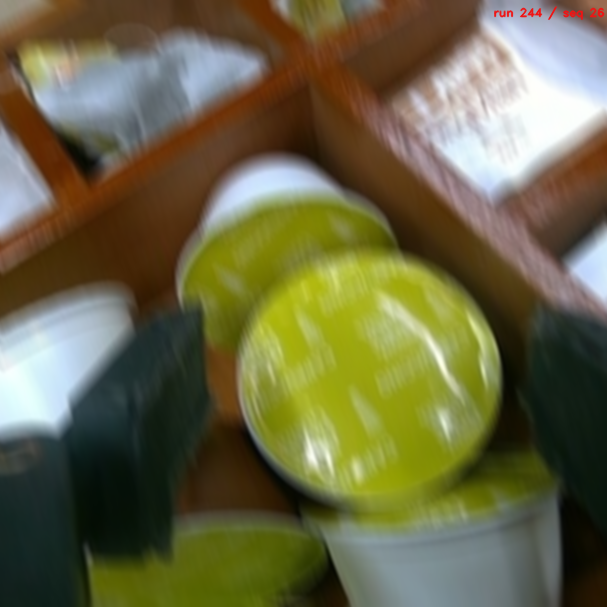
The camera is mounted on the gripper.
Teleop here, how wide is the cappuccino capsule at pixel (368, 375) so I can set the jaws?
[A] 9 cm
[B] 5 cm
B
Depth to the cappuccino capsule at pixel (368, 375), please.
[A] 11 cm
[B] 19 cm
A
